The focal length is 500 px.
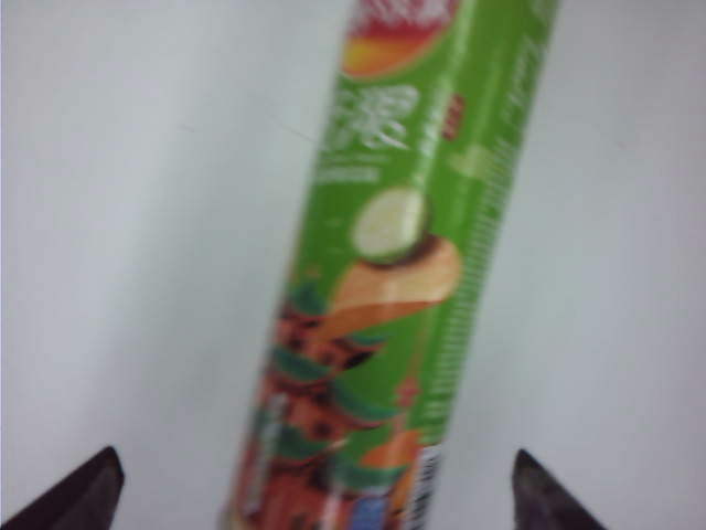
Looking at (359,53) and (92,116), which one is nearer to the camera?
(359,53)

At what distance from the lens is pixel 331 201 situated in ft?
0.487

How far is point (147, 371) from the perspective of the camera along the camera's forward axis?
20.7 centimetres

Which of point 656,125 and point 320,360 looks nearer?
point 320,360

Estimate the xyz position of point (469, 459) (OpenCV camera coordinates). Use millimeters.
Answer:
(45, 82, 212)

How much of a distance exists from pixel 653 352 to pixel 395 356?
137 mm

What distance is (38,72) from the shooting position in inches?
8.17

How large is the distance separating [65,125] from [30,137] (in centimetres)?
1.5

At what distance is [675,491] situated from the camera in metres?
0.216

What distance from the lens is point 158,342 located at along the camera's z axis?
0.681 ft

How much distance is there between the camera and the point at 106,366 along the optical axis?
0.679 ft

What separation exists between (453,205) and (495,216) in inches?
0.82

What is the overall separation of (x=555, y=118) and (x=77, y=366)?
0.224 meters

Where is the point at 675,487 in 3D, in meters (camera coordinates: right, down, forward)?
(0.135, 0.095, 0.216)

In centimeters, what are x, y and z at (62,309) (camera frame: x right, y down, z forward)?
(-12.3, 1.8, 20.7)

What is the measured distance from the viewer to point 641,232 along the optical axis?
0.704 feet

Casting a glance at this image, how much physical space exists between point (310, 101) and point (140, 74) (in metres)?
0.071

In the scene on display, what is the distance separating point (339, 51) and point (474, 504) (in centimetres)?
19.9

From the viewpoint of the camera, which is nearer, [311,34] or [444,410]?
[444,410]

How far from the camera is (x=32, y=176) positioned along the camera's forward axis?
8.14 inches

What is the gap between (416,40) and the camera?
0.462 ft
